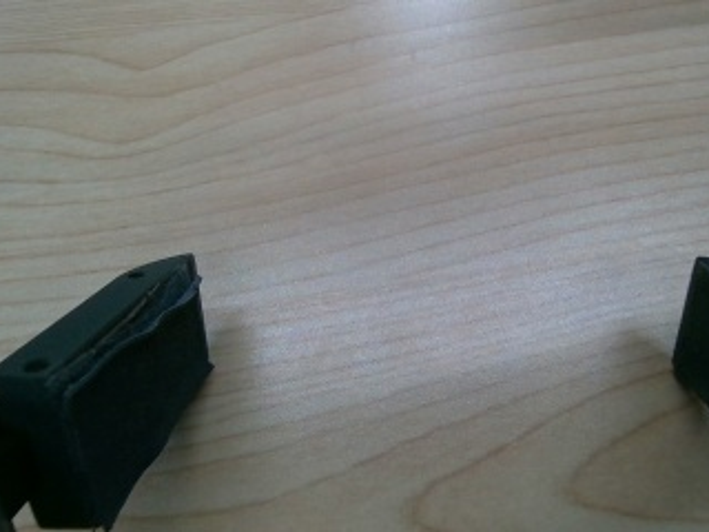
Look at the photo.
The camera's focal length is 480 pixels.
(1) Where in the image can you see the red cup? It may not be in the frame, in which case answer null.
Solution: null
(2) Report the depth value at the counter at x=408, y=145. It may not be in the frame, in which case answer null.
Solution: 12 cm
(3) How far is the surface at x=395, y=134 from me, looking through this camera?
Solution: 12 cm
